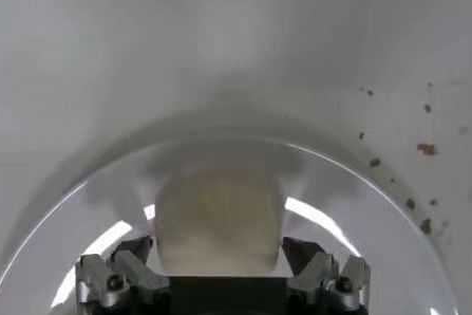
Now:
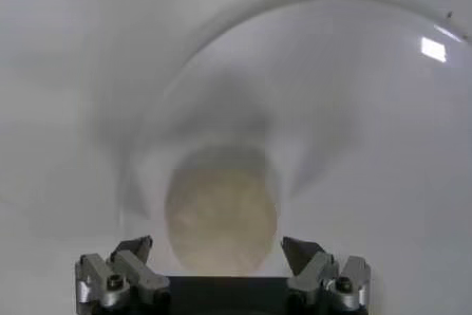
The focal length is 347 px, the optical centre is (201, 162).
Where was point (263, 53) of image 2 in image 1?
[146, 184]
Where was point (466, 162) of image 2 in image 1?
[379, 299]
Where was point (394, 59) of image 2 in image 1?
[295, 190]
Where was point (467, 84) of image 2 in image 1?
[375, 219]
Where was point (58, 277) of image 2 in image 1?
out of view
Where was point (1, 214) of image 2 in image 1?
out of view
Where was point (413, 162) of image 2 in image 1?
hidden
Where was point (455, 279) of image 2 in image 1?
out of view
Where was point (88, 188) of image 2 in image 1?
out of view
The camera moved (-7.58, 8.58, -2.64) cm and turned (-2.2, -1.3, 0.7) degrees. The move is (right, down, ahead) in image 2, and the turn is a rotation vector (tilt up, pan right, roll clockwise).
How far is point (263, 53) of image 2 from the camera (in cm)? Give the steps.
In image 1: (146, 184)
Lens distortion: small
Without the rotation = (146, 184) rotated by (2.2, 1.3, -0.7) degrees = (154, 171)
Shift in y = 171 - 53 = 118 px
Pixels from centre = 171 - 162 = 9 px
Depth = (focal length * move down - pixels from centre * move ahead) / shift = (347 * 8.58 - 9 * (-2.64)) / 118 = (2977.26 - (-23.76)) / 118 = 3001.02 / 118 = 25.4 cm
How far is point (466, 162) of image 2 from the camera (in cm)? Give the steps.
In image 1: (379, 299)
Lens distortion: small
Without the rotation = (379, 299) rotated by (2.2, 1.3, -0.7) degrees = (388, 283)
Shift in y = 283 - 162 = 121 px
Pixels from centre = 283 - 162 = 121 px
Depth = (focal length * move down - pixels from centre * move ahead) / shift = (347 * 8.58 - 121 * (-2.64)) / 121 = (2977.26 - (-319.44)) / 121 = 3296.7 / 121 = 27.2 cm
